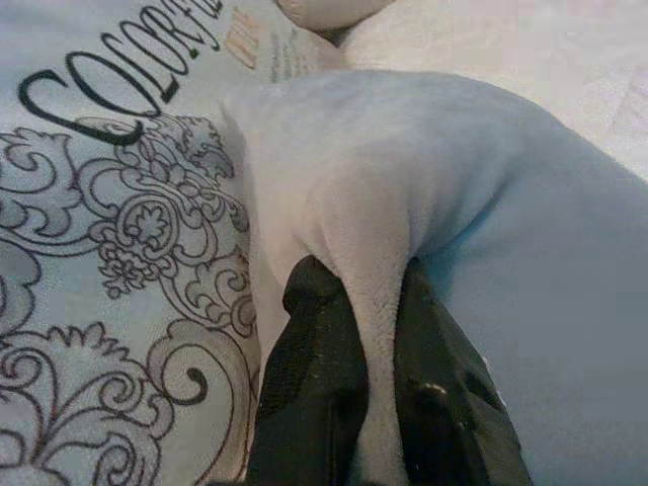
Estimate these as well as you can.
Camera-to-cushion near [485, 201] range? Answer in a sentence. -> The camera is separated from the cushion near [485, 201] by 116 mm.
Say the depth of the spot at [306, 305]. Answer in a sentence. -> The z-distance from the camera to the spot at [306, 305] is 73 mm.
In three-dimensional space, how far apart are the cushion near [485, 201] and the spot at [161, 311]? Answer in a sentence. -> The cushion near [485, 201] and the spot at [161, 311] are 129 mm apart.
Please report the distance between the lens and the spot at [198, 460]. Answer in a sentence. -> From where the picture was taken, the spot at [198, 460] is about 141 mm away.
